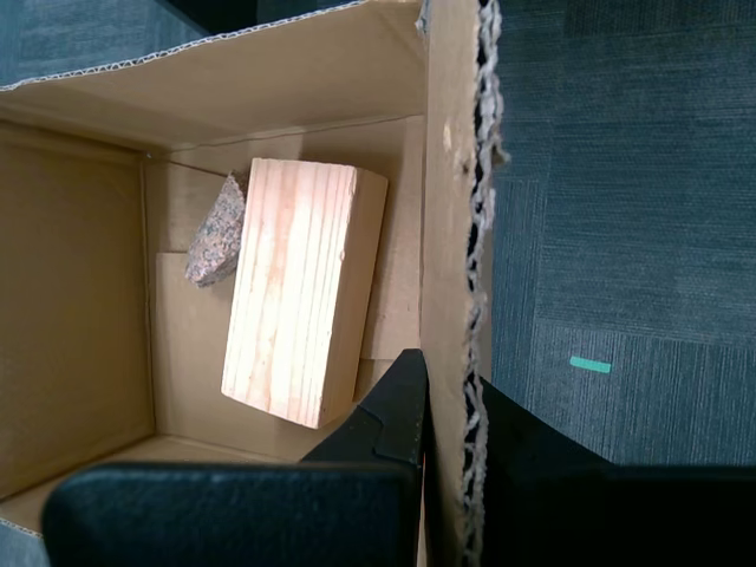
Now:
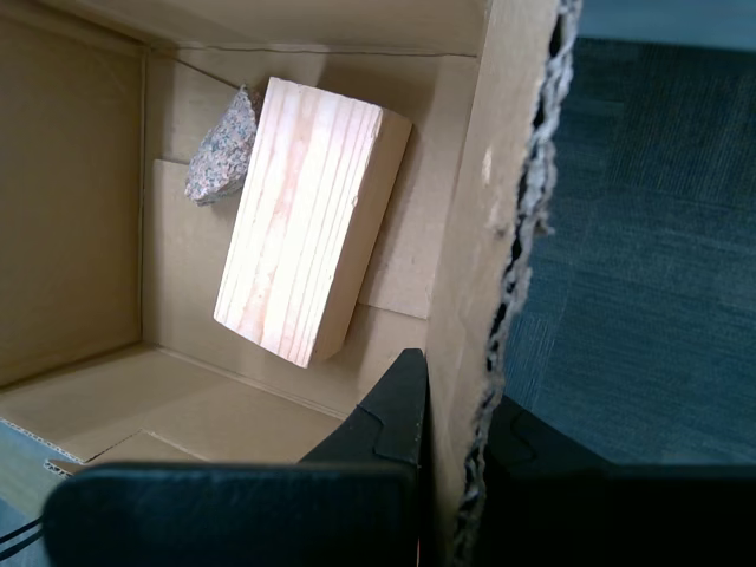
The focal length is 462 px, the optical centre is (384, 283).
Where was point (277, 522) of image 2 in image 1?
on the gripper
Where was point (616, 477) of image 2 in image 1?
on the gripper
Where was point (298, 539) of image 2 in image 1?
on the gripper
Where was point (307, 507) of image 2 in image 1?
on the gripper
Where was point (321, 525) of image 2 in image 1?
on the gripper
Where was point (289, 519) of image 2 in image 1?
on the gripper
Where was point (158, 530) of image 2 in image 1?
on the gripper
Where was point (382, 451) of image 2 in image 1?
on the gripper
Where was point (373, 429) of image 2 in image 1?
on the gripper
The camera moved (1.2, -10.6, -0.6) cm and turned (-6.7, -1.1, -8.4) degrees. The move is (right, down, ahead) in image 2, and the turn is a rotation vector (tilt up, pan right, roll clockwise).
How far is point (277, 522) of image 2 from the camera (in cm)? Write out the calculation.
Same point in image 1: it moves with the camera, so can't triangulate
Depth by eye ~ 3.5 cm
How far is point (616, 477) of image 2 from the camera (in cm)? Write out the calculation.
Same point in image 1: it moves with the camera, so can't triangulate
Depth by eye ~ 3.5 cm
